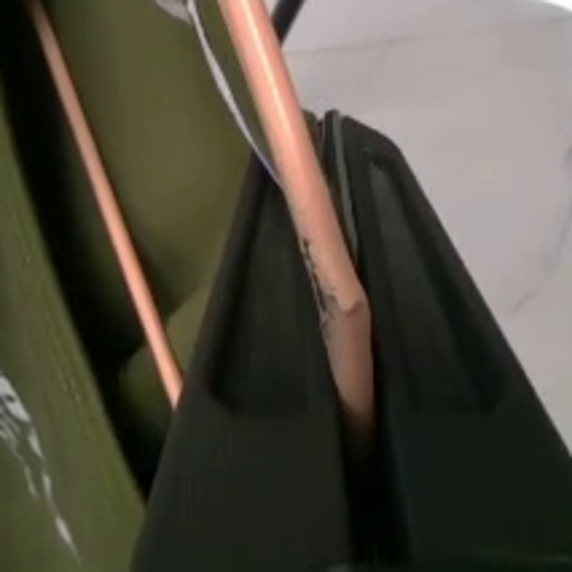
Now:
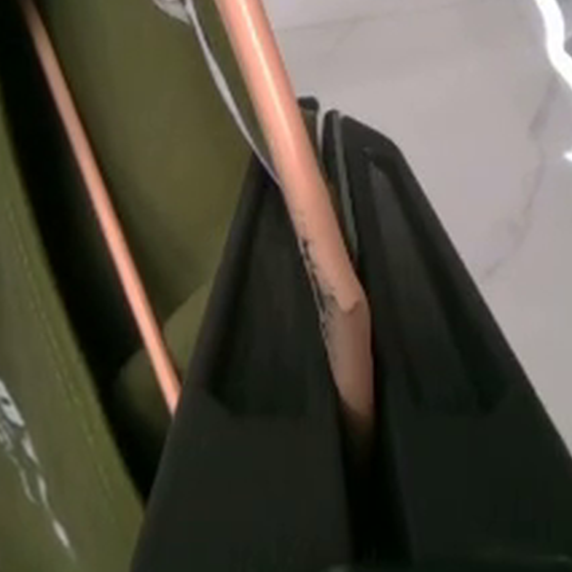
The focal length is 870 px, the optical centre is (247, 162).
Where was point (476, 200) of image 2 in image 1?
[509, 229]
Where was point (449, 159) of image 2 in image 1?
[483, 187]
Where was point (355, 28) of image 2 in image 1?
[392, 49]
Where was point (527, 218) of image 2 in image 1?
[560, 250]
